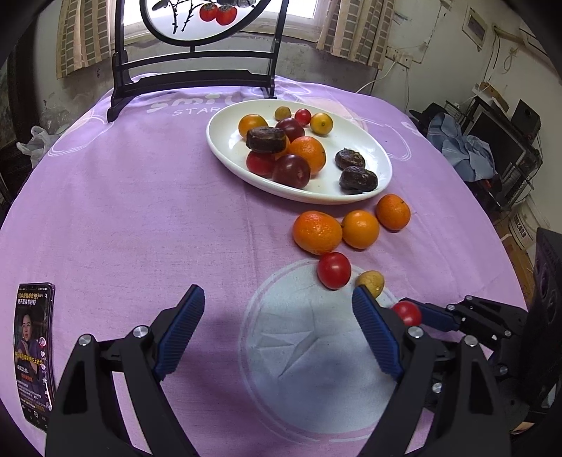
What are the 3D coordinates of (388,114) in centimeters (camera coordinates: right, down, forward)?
(29.9, -31.6, 46.7)

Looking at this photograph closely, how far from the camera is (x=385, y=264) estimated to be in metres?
0.200

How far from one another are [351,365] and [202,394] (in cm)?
11.4

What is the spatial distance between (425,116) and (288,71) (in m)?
0.796

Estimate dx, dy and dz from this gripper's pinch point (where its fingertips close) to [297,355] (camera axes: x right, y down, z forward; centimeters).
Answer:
(1.5, 5.7, 1.0)

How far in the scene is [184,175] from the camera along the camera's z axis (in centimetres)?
22.8

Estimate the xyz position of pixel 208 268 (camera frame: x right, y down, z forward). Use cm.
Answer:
(-5.7, 3.0, 17.1)

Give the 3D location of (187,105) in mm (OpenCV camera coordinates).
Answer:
(-169, -234, 329)

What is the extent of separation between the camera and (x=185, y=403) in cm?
10.4

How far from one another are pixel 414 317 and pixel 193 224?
0.206m

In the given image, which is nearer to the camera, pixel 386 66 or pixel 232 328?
pixel 232 328

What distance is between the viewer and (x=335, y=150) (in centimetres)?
30.5

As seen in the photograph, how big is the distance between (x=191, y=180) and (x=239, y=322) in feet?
0.530

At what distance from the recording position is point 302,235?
0.574ft

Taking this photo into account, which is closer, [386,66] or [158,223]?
[158,223]

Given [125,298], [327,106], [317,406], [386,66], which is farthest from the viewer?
[386,66]

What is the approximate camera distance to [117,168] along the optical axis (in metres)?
0.216

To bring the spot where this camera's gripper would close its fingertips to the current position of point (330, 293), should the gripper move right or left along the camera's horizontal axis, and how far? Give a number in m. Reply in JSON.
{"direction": "right", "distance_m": 0.045}

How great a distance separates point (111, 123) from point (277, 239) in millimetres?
407

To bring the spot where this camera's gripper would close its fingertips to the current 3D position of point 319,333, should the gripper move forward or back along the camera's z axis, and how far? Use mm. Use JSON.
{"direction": "forward", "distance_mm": 23}

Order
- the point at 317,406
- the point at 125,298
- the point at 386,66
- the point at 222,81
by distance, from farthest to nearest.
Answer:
the point at 386,66 → the point at 222,81 → the point at 125,298 → the point at 317,406

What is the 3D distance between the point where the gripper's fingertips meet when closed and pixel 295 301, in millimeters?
44

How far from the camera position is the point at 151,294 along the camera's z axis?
146mm

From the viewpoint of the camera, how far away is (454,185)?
0.341 metres

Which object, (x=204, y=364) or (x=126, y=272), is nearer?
(x=204, y=364)

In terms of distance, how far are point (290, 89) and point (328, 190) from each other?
375 mm

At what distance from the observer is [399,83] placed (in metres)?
0.889
